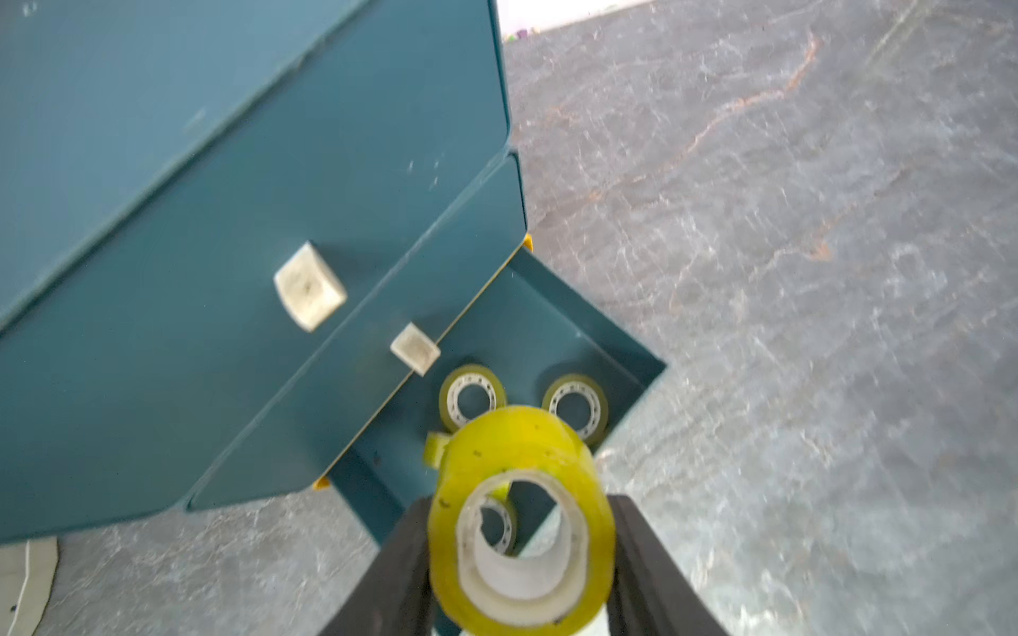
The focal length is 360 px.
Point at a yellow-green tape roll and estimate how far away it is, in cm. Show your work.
Position in the image: (542, 594)
Edge pixels: (428, 520), (613, 520)
Span in pixels = 613 - 428 = 185 px
True span ≈ 3.7 cm
Distance = focal length × true span / span in pixels = 360 × 3.7 / 185 = 7.2 cm
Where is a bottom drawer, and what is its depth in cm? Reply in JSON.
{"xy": [528, 329], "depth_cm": 28.7}
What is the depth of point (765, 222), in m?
0.29
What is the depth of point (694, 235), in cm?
29.7
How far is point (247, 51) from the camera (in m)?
0.08
